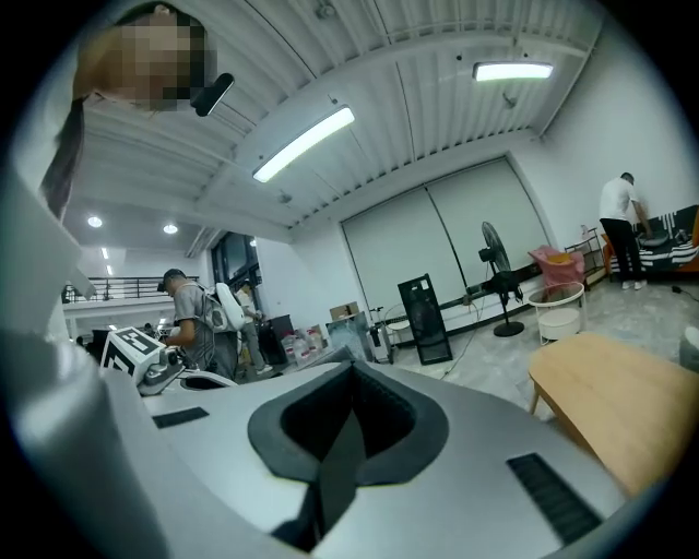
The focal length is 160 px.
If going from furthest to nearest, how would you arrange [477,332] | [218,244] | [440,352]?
[218,244] > [477,332] > [440,352]

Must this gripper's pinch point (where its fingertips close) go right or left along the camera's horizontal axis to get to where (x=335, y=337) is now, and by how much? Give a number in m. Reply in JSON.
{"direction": "left", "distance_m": 0.267}

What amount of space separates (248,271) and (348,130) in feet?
15.127

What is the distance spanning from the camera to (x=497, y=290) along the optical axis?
215.1 centimetres

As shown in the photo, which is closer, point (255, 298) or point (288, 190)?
point (288, 190)

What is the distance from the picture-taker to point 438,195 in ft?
8.351

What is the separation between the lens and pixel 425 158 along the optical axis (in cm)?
233.8

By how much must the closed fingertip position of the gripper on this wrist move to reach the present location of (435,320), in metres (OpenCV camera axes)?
(0.957, 0.395, 1.659)

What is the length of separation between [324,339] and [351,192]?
2929mm

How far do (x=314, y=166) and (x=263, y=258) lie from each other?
274.7cm

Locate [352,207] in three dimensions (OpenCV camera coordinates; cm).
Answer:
(-1.8, -138.7, 292.9)

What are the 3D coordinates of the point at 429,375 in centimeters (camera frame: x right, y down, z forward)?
(84.1, 102.6, 157.3)

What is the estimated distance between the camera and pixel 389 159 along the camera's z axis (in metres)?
2.275

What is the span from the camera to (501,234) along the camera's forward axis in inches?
84.99

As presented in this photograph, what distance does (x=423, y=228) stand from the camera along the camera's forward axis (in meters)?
2.685

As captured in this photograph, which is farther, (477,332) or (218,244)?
(218,244)

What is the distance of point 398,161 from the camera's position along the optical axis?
233.8cm

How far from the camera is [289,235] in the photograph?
343.2 cm

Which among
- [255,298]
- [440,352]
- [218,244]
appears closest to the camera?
[440,352]

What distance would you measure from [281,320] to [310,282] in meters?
0.964

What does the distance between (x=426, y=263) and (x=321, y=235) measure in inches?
81.57

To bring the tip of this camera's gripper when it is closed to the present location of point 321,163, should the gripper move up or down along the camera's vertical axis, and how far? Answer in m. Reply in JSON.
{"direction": "up", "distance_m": 1.734}

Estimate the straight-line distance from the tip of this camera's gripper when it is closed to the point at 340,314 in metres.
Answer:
2.965

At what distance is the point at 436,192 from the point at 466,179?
639mm

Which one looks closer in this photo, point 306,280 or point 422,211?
point 422,211

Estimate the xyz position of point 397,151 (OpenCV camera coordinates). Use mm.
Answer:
(678, -2026, 2111)

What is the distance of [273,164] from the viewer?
1.377 metres
